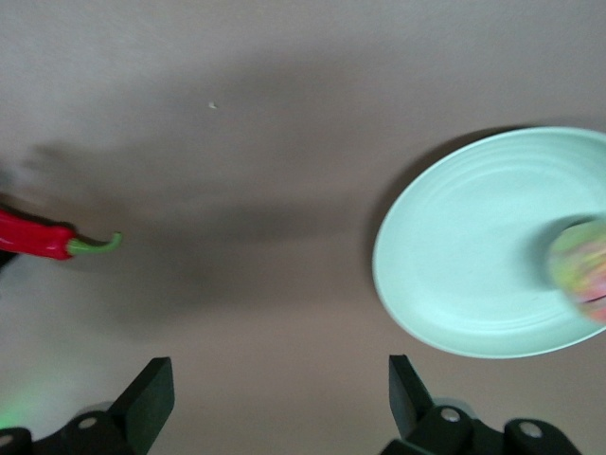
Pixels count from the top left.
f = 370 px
- Fingertips to the red chili pepper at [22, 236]: how far?
- about 32.2 cm
- sideways + vertical offset from gripper axis to the green plate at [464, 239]
- 14.9 cm to the right and 3.3 cm up
- Is the green plate beyond where the jaws end up after a 38 cm advance along their pointing direction? (Y/N)
- N
